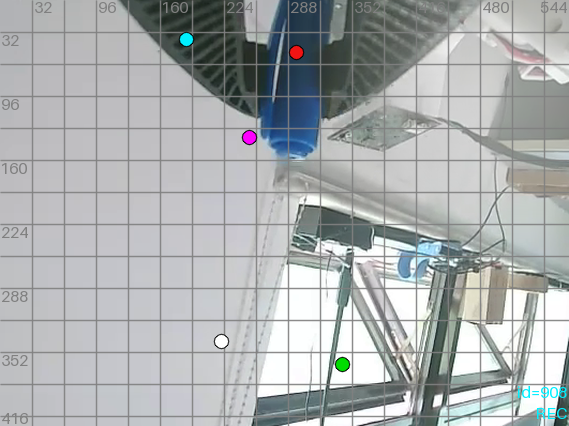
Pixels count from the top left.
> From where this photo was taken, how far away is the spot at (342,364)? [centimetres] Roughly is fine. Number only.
120
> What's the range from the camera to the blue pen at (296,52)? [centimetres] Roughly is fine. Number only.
12
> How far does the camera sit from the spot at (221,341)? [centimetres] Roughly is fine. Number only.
68
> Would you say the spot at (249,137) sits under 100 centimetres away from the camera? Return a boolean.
true
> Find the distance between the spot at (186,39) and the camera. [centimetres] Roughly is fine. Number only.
9
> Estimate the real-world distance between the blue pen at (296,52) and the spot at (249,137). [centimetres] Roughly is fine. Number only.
57
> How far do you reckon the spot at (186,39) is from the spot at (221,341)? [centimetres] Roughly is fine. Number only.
63
